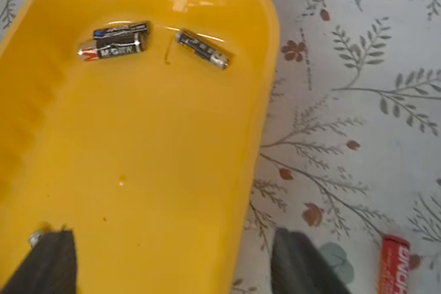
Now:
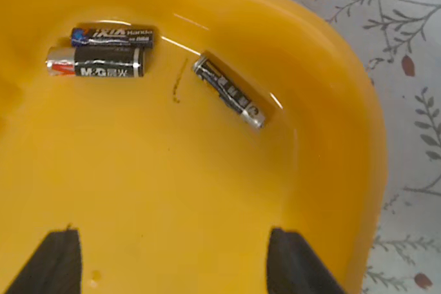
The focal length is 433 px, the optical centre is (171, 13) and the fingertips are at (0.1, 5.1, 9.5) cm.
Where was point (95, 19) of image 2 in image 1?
[108, 22]
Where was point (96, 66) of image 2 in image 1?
[111, 48]
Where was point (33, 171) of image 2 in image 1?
[75, 124]
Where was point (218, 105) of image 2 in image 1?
[194, 59]
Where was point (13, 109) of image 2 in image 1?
[59, 86]
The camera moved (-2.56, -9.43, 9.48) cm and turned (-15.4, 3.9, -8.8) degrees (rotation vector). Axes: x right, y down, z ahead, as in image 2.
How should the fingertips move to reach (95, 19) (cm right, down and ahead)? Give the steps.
Match in image 1: (108, 22)
Lens distortion: small
With the camera's turn undone = (108, 22) rotated by (15.4, -3.9, 8.8) degrees = (83, -110)
Disparity in y = -110 − 19 = -129 px
Pixels from centre = -110 − 13 = -123 px
Depth = (focal length × move down − pixels from centre × move ahead) ÷ disparity = (433 × (-9.43) − (-123) × 9.48) ÷ (-129) = (-4083.19 − (-1166.04)) ÷ (-129) = -2917.15 ÷ (-129) = 22.6 cm
Right of the camera = (x − centre x) × depth ÷ focal length = (95 − 171) × 22.6 ÷ 433 = -4.0 cm
Down from the camera = (y − centre y) × depth ÷ focal length = (19 − 13) × 22.6 ÷ 433 = 0.3 cm
Offset = (right, down, depth) − fingertips = (-4.0, 0.3, 22.6) − (0.1, 5.1, 9.5) = (-4.1, -4.8, 13.1) cm
Would closing now pinch that exact spot? no
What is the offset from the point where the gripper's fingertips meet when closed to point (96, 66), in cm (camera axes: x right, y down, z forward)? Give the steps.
Match in image 1: (111, 48)
Lens distortion: small
With the camera's turn undone = (111, 48) rotated by (15.4, -3.9, 8.8) degrees = (84, -82)
Disparity in y = -82 − 66 = -148 px
Pixels from centre = -82 − 13 = -95 px
Depth = (focal length × move down − pixels from centre × move ahead) ÷ disparity = (433 × (-9.43) − (-95) × 9.48) ÷ (-148) = (-4083.19 − (-900.6)) ÷ (-148) = -3182.59 ÷ (-148) = 21.5 cm
Right of the camera = (x − centre x) × depth ÷ focal length = (96 − 171) × 21.5 ÷ 433 = -3.7 cm
Down from the camera = (y − centre y) × depth ÷ focal length = (66 − 13) × 21.5 ÷ 433 = 2.6 cm
Offset = (right, down, depth) − fingertips = (-3.7, 2.6, 21.5) − (0.1, 5.1, 9.5) = (-3.8, -2.5, 12.0) cm
Would closing now pinch that exact spot? no
